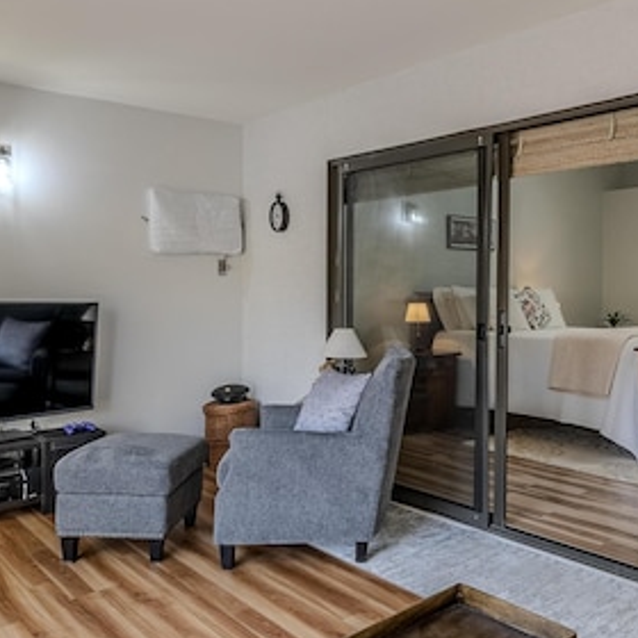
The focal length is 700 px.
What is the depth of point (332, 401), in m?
3.249
